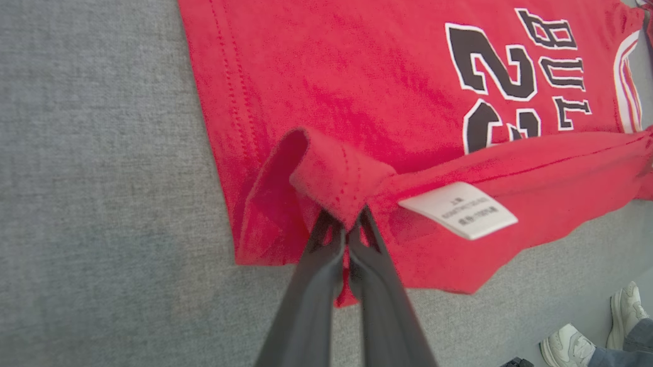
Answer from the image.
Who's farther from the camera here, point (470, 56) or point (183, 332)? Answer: Of point (470, 56) and point (183, 332), the more distant from the viewpoint is point (470, 56).
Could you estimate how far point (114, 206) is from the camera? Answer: From the look of it, point (114, 206) is 0.105 metres from the camera.
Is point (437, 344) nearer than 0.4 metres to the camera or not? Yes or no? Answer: yes
